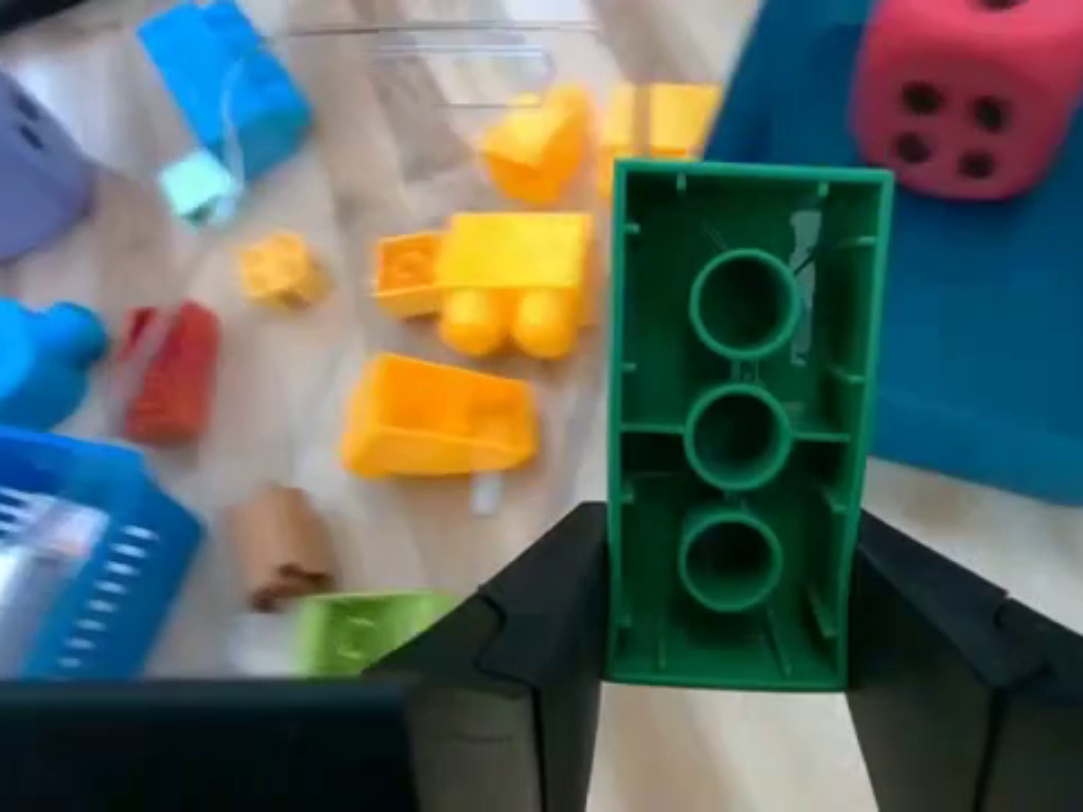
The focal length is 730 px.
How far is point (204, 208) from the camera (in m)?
0.391
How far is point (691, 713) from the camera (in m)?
0.260
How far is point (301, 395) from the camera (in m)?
0.344
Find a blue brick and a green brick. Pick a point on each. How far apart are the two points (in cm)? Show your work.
Blue brick: pixel (201, 41), depth ~ 42.2 cm
Green brick: pixel (747, 303), depth ~ 9.0 cm
Difference in the image plane ~ 34.0 cm
Depth difference = 42.2 - 9.0 = 33.2 cm
Total distance = sqrt(difference in the image plane**2 + depth difference**2) = sqrt(34.0**2 + 33.2**2) = 47.5 cm
